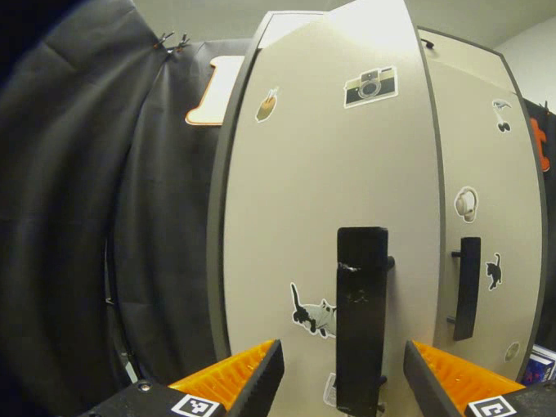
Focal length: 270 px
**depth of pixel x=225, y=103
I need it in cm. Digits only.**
68.0

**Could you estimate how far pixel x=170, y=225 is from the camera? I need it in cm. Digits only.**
66.6

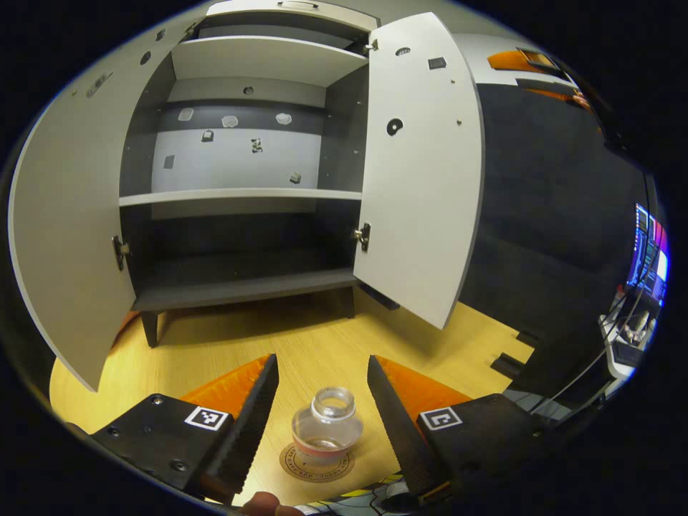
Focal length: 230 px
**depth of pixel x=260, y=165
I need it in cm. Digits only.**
55.2

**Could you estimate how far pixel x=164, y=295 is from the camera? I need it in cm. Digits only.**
29.8

